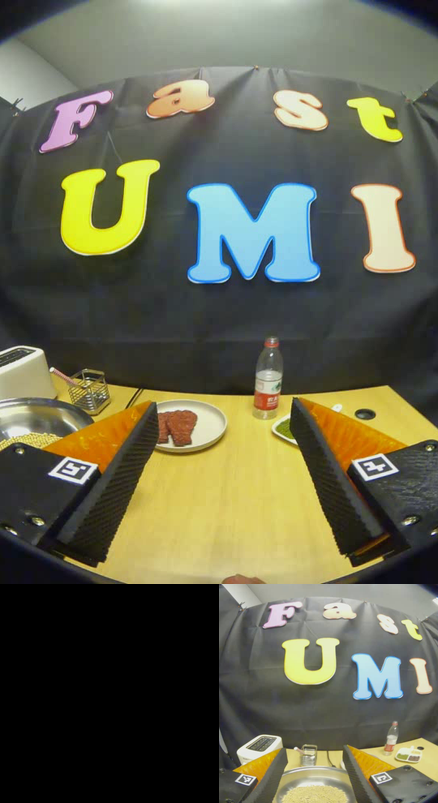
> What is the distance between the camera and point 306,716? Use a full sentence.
The depth at point 306,716 is 62.8 centimetres.
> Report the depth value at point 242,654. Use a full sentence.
The distance between the lens and point 242,654 is 59.1 centimetres.
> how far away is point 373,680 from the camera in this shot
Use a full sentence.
From the lens, point 373,680 is about 67.2 centimetres away.
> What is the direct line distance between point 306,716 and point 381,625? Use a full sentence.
The real-world distance between point 306,716 and point 381,625 is approximately 94.6 centimetres.
